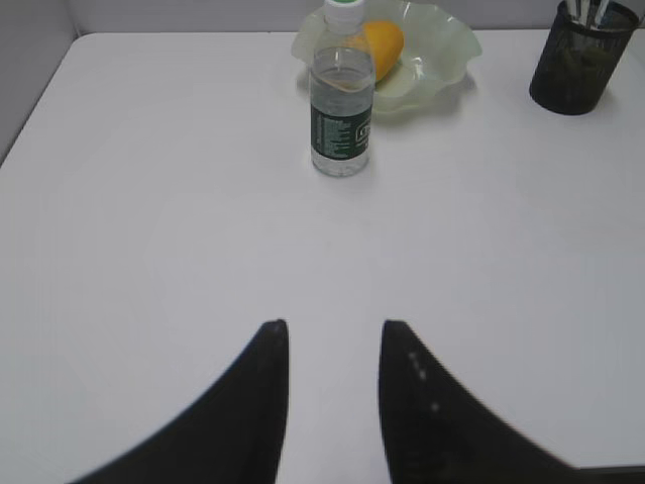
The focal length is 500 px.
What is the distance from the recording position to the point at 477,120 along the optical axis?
22.06 inches

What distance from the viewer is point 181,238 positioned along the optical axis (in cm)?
44.4

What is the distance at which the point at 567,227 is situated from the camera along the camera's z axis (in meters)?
0.459

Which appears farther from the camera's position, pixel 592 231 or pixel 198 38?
pixel 198 38

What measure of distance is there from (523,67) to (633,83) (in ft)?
0.431

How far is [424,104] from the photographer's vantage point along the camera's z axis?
1.895 ft

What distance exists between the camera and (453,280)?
420 millimetres

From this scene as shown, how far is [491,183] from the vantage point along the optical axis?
49.5cm

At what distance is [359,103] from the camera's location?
1.435 ft

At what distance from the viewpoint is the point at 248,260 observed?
0.430 meters

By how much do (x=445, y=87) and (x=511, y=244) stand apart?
0.247m

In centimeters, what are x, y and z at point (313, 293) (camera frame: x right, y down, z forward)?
(-0.7, 4.2, 41.0)

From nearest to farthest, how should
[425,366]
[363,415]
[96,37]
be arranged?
[425,366] → [363,415] → [96,37]

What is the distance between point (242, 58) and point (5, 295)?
0.394m

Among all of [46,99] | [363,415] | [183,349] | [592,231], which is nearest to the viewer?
[363,415]

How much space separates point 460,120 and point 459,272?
0.216 metres

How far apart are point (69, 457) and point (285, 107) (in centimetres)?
40.0

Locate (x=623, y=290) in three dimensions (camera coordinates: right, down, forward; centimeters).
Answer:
(24.8, 4.0, 41.6)

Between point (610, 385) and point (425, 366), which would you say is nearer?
point (425, 366)

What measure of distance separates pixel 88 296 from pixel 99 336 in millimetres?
41

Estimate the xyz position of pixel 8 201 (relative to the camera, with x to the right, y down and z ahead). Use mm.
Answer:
(-296, -38, 471)

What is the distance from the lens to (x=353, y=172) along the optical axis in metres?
0.498

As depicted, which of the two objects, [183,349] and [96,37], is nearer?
[183,349]
